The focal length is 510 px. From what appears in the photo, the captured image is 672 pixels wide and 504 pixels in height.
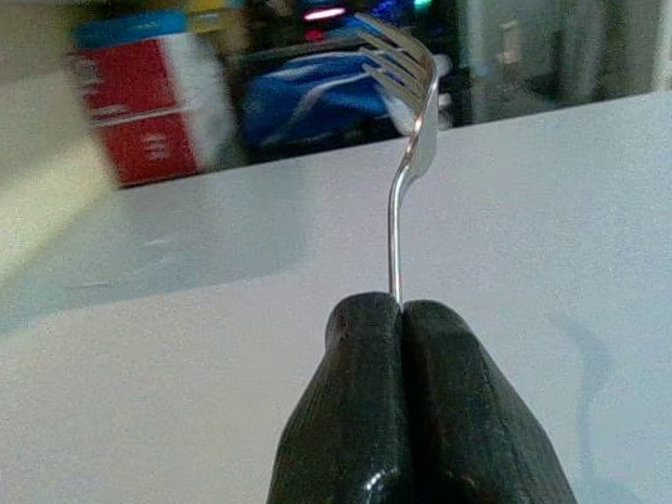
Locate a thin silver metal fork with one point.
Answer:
(420, 152)

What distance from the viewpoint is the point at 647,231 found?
398 millimetres

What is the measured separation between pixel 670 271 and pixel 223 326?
32.0 cm

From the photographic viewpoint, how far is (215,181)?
0.762 m

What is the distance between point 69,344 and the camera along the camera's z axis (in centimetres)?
39.5

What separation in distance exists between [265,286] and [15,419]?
0.190 m

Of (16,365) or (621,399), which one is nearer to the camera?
(621,399)

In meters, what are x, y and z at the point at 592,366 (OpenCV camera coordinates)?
(0.143, 0.064, 0.274)

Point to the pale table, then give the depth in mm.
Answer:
(630, 218), 422 mm

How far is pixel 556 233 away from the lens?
0.419 metres

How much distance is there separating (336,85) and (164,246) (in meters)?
0.416

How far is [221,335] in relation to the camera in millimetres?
367

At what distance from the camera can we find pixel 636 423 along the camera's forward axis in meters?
0.235

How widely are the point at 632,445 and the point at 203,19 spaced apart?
2.999 feet

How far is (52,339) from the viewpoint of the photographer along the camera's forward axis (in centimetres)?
40.9

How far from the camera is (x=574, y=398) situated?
0.256m

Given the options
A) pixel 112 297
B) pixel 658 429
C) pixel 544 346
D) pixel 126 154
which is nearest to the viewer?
pixel 658 429

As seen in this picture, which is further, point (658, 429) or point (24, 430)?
point (24, 430)

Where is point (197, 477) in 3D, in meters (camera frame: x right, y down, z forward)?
(-0.069, 0.112, 0.251)
